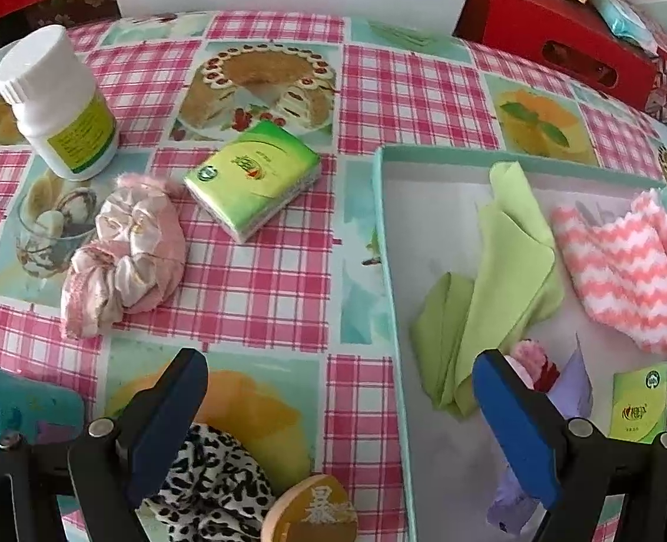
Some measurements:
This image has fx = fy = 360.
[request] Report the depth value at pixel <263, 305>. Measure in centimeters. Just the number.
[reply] 18.2
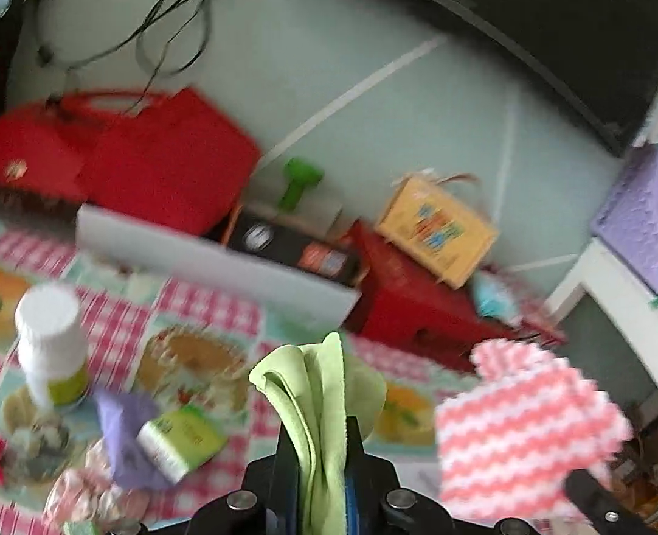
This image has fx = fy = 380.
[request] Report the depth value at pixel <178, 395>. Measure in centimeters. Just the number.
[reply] 30.6
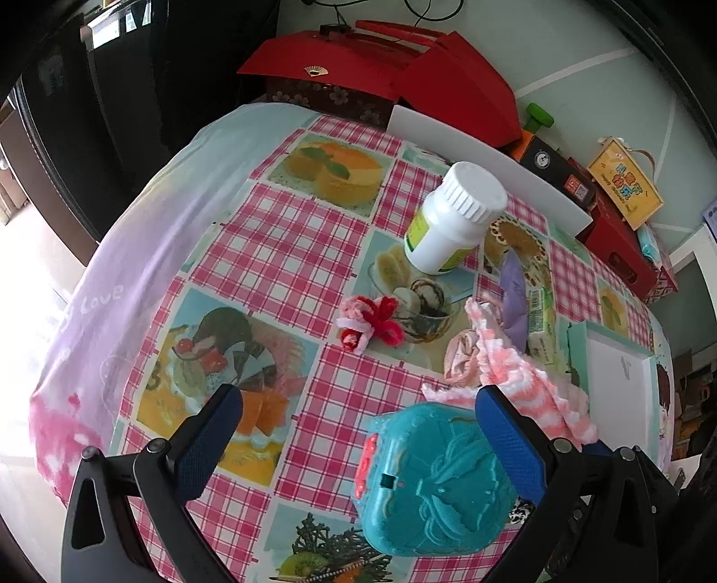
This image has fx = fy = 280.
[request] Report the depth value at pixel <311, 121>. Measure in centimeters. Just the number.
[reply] 31.0
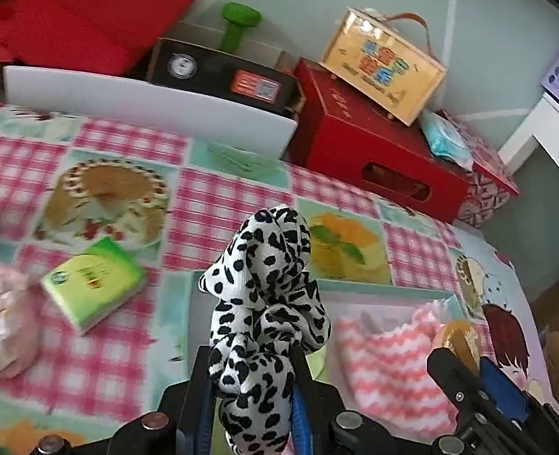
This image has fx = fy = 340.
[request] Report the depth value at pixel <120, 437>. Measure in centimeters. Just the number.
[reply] 6.2
